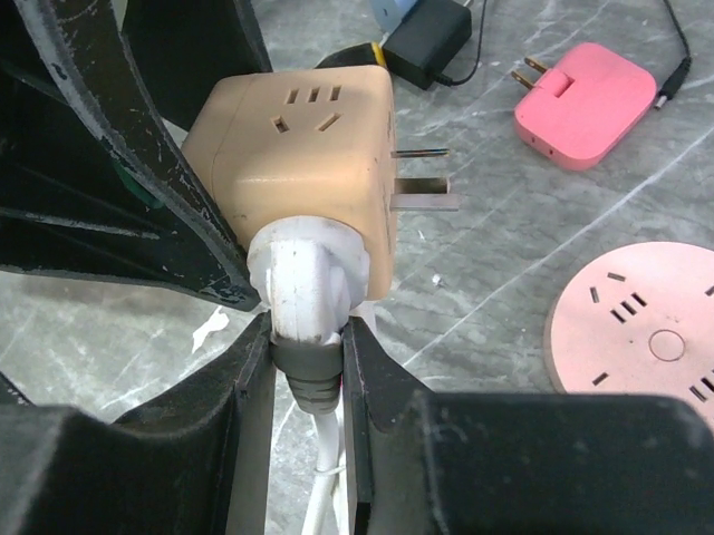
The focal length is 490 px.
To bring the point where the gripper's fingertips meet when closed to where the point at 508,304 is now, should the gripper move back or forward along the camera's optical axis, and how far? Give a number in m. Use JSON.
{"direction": "forward", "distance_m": 0.130}

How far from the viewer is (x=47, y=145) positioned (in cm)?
10.8

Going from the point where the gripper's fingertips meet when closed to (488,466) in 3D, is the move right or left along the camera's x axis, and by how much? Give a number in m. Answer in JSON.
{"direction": "right", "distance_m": 0.022}

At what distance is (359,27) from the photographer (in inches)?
13.67

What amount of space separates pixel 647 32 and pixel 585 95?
2.51 inches

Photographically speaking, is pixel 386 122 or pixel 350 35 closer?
pixel 386 122

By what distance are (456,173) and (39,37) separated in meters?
0.258

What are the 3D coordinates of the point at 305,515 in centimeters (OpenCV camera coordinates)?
(-3.0, 14.4, 27.9)

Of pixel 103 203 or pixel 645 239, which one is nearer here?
pixel 103 203

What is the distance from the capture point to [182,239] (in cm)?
12.9

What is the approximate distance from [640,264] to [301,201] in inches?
7.57

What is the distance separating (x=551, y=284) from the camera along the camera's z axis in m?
0.275

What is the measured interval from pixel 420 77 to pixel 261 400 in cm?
26.0

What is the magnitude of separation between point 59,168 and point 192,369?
0.228m

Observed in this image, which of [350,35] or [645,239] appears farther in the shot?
[350,35]

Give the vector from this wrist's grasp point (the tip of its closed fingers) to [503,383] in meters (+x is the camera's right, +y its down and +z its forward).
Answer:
(0.093, 0.046, 0.120)

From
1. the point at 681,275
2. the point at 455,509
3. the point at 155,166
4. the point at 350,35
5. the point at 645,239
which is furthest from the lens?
the point at 350,35

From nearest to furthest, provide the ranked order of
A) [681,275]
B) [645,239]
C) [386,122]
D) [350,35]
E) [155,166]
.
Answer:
[155,166]
[386,122]
[681,275]
[645,239]
[350,35]

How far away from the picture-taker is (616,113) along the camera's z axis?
27.2cm

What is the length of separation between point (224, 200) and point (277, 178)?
1.6 cm

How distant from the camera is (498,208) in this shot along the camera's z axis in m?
0.292

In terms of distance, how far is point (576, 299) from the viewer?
244mm

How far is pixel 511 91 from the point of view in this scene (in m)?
0.307

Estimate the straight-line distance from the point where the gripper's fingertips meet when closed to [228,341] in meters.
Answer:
0.185

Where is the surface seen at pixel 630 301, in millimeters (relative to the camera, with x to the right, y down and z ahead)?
(131, 16, 237)

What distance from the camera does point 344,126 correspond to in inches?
5.01

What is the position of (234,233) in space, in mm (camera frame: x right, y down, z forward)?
(-34, -9, 133)
